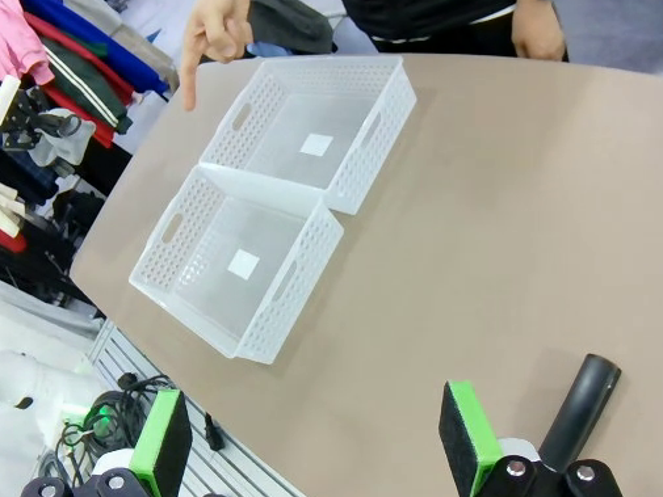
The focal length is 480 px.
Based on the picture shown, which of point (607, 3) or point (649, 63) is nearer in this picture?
point (649, 63)

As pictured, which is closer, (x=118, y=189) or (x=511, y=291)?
(x=511, y=291)

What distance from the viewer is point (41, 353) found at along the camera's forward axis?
1.807 meters

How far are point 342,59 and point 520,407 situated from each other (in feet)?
1.666

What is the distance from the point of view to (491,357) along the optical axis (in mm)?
431

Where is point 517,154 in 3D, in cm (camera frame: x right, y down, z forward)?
(21.4, -10.9, 51.3)

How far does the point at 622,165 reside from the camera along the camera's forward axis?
434 millimetres

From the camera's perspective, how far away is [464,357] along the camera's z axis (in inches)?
17.55

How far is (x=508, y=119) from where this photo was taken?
0.539 meters

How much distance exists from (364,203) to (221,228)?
0.823 feet

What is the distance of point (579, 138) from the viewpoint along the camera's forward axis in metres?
0.476

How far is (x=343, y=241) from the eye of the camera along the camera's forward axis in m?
0.593

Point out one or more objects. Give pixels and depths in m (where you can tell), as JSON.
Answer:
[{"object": "baskets", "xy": [235, 319]}, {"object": "stapler", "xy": [583, 404], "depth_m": 0.325}]

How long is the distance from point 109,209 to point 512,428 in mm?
940

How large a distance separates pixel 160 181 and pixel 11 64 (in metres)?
1.135

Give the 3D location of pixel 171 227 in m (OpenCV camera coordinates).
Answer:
(-0.255, -0.035, 0.734)

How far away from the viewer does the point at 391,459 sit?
1.424ft
